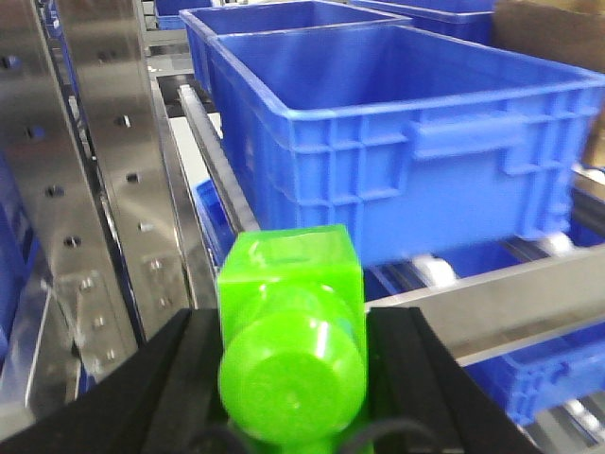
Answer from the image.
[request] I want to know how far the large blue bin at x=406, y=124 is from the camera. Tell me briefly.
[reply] 38.6 cm.
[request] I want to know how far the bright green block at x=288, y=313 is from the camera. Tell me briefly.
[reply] 9.4 cm.
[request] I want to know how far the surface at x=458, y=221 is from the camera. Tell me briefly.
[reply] 45.6 cm.
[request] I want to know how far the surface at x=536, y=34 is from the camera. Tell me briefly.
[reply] 74.7 cm.
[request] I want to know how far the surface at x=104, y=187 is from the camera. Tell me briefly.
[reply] 37.3 cm.
